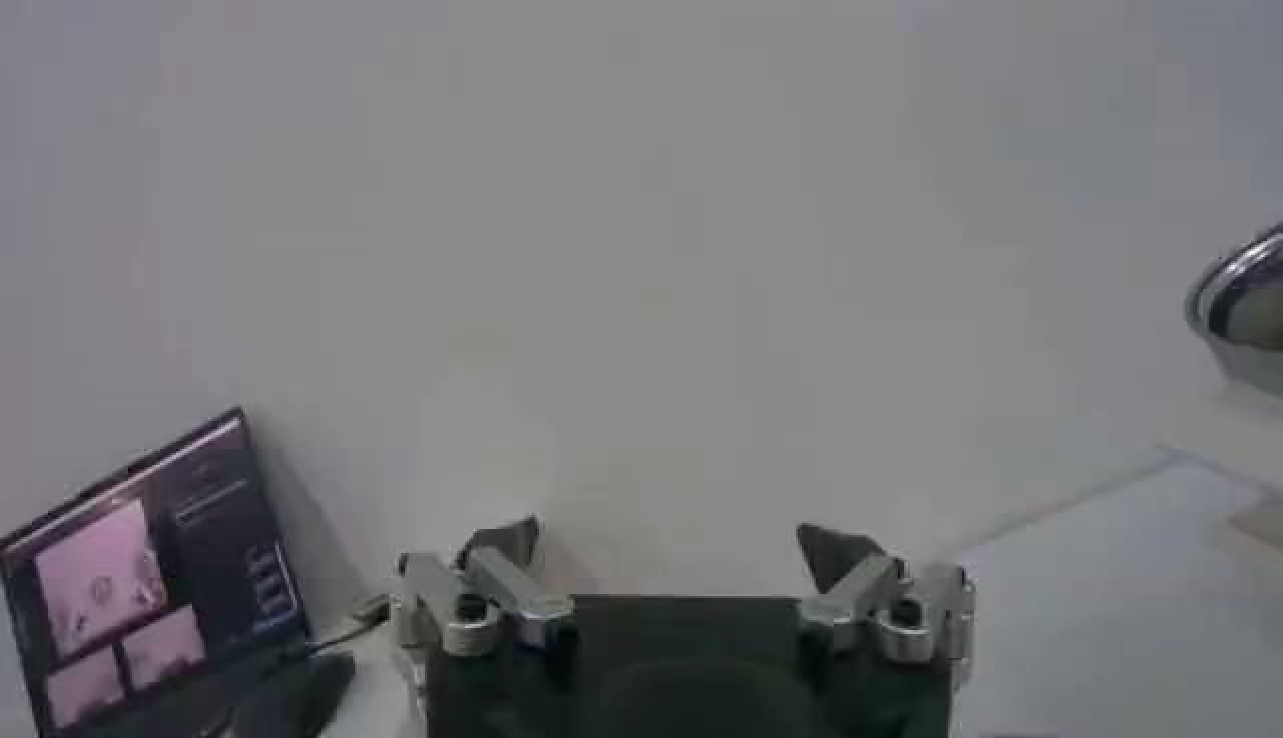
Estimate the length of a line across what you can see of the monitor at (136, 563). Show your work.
Real size ≈ 25.0 cm
Endpoints: (101, 483), (188, 681)
Apparent size = √((188 − 101)² + (681 − 483)²) = 216 px
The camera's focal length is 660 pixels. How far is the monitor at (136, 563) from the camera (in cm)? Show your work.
Depth = focal length × real size / apparent size = 660 × 25.0 / 216 = 76.4 cm
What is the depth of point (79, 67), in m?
0.665
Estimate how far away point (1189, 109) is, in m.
0.528
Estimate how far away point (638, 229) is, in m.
0.615
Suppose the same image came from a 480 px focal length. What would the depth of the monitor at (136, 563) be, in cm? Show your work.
Depth = focal length × real size / apparent size = 480 × 25.0 / 216 = 55.6 cm
